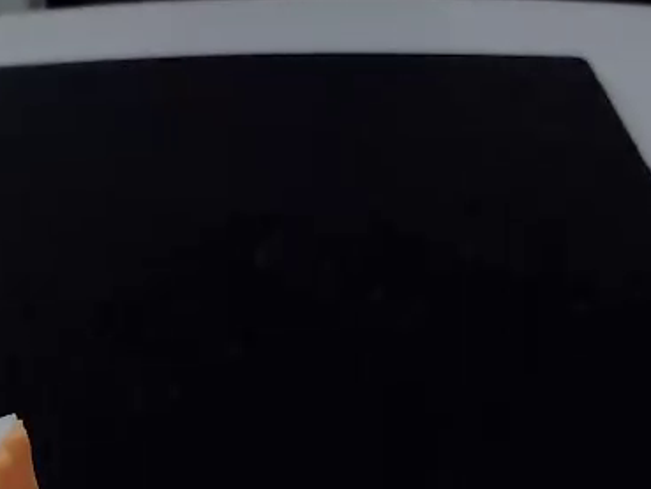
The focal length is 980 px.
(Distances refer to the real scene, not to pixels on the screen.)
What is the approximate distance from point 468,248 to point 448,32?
0.45m

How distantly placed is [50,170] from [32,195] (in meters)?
0.04

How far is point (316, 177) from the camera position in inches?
24.94

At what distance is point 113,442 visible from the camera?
0.41 metres

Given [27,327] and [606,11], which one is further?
[606,11]

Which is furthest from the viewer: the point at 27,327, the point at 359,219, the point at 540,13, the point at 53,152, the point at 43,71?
the point at 540,13

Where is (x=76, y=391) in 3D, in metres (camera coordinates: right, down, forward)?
(-0.116, 0.067, 0.436)

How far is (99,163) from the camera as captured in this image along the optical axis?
663 mm

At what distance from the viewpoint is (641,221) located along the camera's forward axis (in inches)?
22.70

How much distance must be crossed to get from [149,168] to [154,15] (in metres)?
0.44

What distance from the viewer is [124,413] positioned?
422 mm

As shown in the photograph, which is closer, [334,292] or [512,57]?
[334,292]

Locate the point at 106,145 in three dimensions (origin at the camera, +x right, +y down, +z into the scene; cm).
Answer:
(-15.9, -7.2, 68.9)

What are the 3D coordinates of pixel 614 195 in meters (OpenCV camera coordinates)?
(0.186, -0.033, 0.610)

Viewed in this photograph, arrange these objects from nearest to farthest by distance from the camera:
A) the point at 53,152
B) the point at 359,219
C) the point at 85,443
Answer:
the point at 85,443 → the point at 359,219 → the point at 53,152

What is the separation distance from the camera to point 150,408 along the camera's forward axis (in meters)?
0.42

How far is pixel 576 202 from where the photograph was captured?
0.60 meters

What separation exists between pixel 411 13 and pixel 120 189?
0.50 m

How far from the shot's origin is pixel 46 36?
98.5cm

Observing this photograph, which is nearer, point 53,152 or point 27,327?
point 27,327

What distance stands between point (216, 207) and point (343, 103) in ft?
0.64

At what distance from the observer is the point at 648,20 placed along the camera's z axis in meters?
1.02

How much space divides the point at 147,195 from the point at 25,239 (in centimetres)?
8.9
